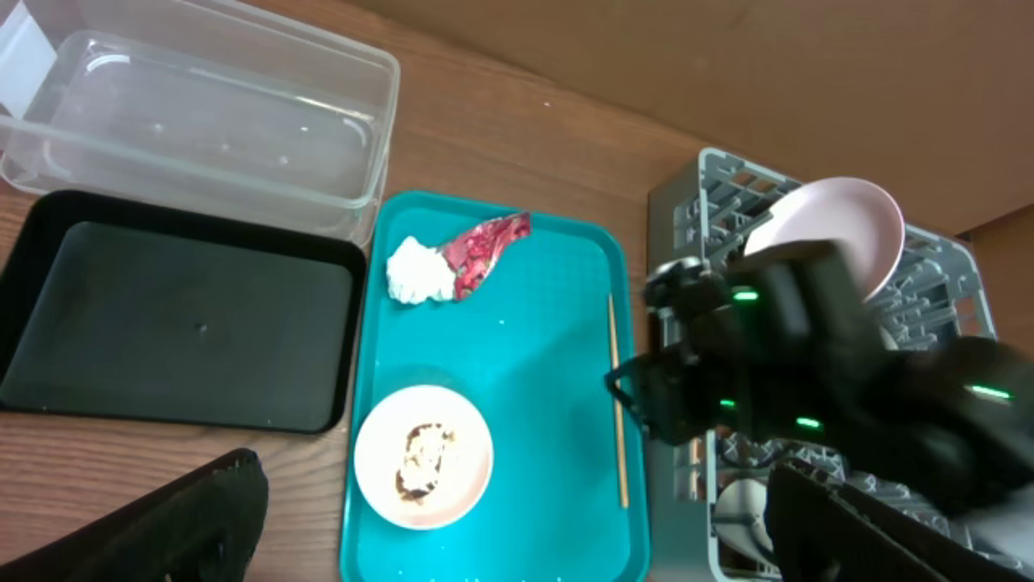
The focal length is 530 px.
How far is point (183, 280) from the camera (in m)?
0.478
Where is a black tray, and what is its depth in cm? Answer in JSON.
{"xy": [181, 312], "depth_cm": 46.8}
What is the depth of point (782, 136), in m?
0.792
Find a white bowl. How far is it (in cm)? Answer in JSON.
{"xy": [422, 404], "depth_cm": 49.0}
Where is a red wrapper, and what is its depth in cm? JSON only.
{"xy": [472, 253], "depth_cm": 55.4}
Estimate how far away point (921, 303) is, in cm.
79.7
